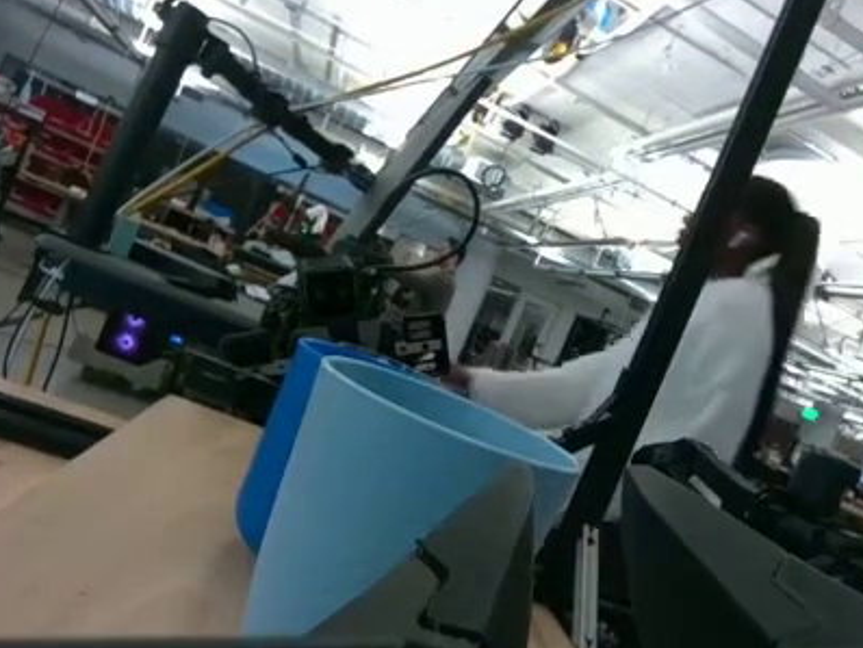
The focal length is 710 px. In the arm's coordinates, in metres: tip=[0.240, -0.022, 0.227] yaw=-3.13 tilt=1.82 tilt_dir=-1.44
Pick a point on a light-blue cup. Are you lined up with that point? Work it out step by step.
Light-blue cup: at (382, 495)
Going straight down, the gripper lands: below the picture
Offset right in the picture ≈ -0.031 m
Offset up in the picture ≈ 0.039 m
Picture right, in the arm's axes = (cos(yaw), sin(yaw)) = (cos(-3.13), sin(-3.13)) = (-1.000, -0.012)
Picture up, in the arm's axes = (-sin(yaw), cos(yaw)) = (0.012, -1.000)
Move = offset right × picture right + offset up × picture up = -0.031 × (-1.000, -0.012) + 0.039 × (0.012, -1.000) = (0.031, -0.039) m
New position = tip + move = (0.240, -0.022) + (0.031, -0.039) = (0.271, -0.061) m
Length of the move = √(0.031² + (-0.039)²) = 0.050 m
Lined up (within 0.02 m)? 0.050 ≥ 0.02, so no
